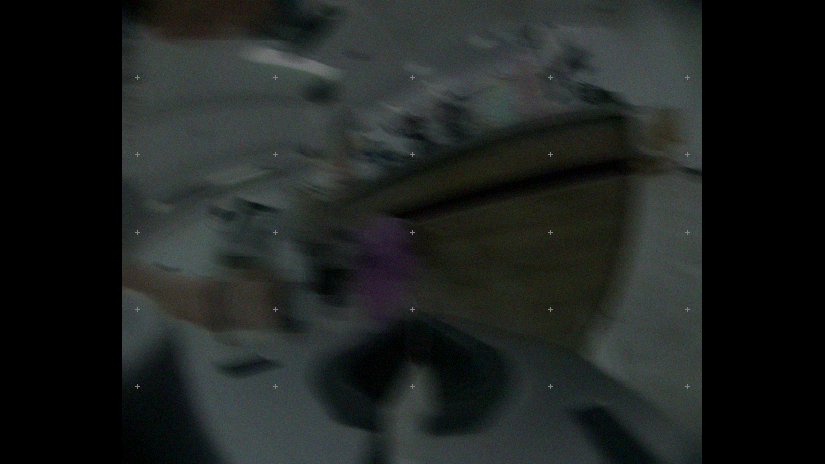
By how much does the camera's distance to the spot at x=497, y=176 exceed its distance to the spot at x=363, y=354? 120 mm
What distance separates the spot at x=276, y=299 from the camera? 134 mm
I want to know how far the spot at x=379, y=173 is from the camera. 231 mm
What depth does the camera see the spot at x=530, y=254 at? 208 mm
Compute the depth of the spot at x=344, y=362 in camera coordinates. 52 mm
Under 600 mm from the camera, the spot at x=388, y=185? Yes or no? yes
